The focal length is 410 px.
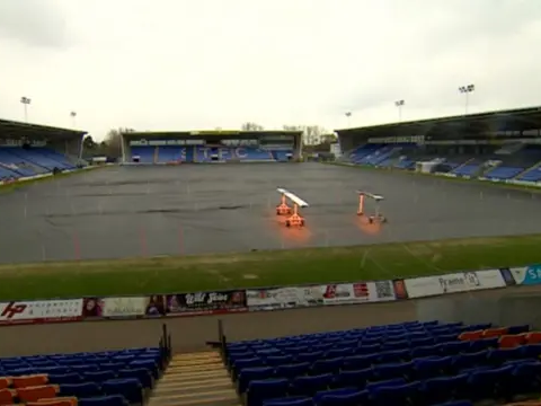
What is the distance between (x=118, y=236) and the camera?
2176 centimetres

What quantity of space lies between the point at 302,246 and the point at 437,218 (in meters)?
11.4

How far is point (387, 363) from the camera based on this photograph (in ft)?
20.6

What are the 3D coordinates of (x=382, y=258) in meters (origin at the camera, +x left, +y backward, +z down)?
(-4.67, -17.59, 2.34)

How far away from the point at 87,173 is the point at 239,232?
5612 cm

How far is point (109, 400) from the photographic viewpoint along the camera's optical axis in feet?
15.3

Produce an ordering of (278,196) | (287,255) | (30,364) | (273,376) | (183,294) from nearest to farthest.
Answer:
(273,376), (30,364), (183,294), (287,255), (278,196)

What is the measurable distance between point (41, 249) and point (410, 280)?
53.5ft

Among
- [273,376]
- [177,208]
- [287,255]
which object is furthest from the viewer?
[177,208]

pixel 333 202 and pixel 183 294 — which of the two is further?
pixel 333 202

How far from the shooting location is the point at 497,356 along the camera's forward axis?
6.06 metres

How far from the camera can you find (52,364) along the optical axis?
24.2ft

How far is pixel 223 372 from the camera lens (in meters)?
7.51

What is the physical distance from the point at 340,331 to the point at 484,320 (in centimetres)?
349

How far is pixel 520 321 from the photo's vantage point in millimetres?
8956

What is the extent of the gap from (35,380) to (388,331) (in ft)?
23.6

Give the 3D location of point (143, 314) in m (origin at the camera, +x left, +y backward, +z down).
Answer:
(3.85, -12.16, 3.37)

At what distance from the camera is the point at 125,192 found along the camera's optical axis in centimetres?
4084

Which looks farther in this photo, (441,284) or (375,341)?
(441,284)

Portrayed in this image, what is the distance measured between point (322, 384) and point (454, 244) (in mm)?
16636

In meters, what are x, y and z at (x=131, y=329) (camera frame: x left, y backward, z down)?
(4.02, -11.55, 3.66)

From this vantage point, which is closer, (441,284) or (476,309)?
(476,309)

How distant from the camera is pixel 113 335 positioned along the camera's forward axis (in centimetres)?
1122
